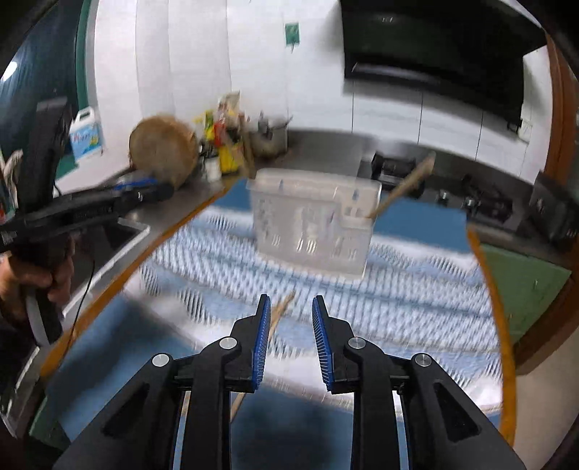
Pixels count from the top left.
(1) What is the distance between the camera and the caddy at column 313, row 224 in centimetres?
Solution: 31.2 centimetres
(2) camera to the cloth at column 416, row 300 distance pls
In centimetres, please.
Solution: 30.2 centimetres
(3) Less than 72 centimetres from the camera: is that where point column 476, row 246 is?
Solution: yes
(4) Estimate depth: point column 172, row 71. In centimetres, please.
Solution: 60.8 centimetres
(5) Is point column 194, row 346 less than 50 centimetres from the camera?
Solution: yes
(6) What depth would a depth sensor at the camera report for point column 115, row 256 in centimetres?
Solution: 46.1 centimetres
(7) Find the distance between point column 160, row 184 and the camera. In centimetres, please.
Solution: 17.8 centimetres
(8) checking depth order, point column 118, row 118 or point column 414, row 327 nearer the camera?
Solution: point column 414, row 327
